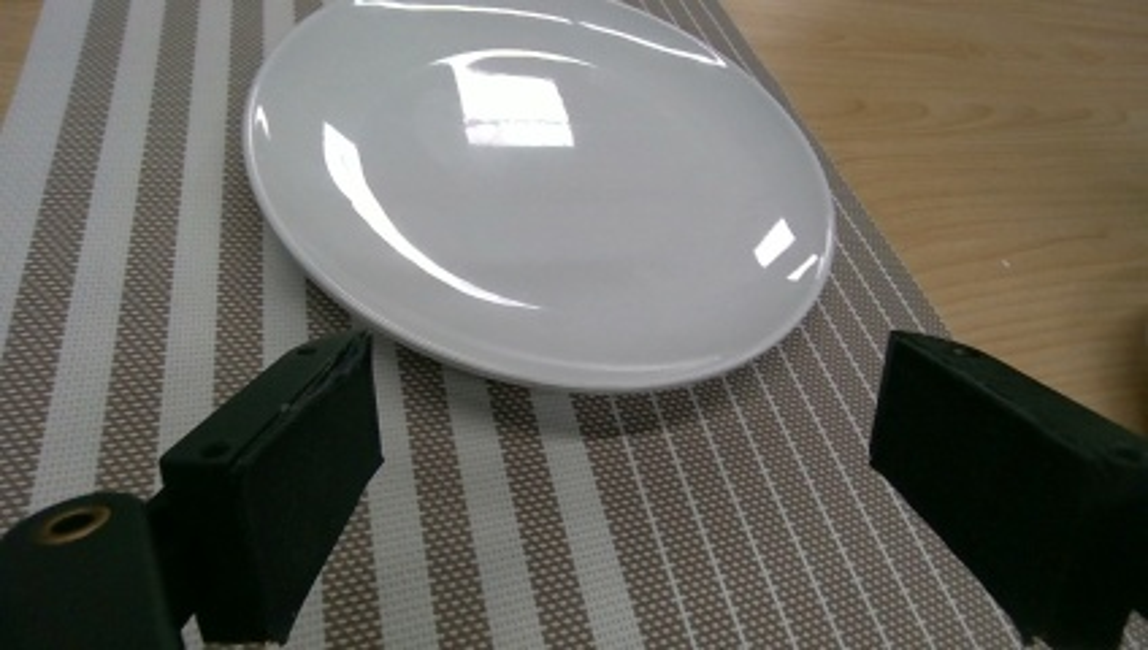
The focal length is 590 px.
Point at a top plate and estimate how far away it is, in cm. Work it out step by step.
Location: (540, 182)
Opposite edges: (258, 195), (829, 195)
Size in the image = 829 - 258 = 571 px
Actual size: about 19.0 cm
Depth = focal length * actual size / size in the image = 590 * 19.0 / 571 = 19.6 cm
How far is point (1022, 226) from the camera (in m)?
0.270
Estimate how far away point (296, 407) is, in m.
0.069
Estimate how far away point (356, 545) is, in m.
0.134
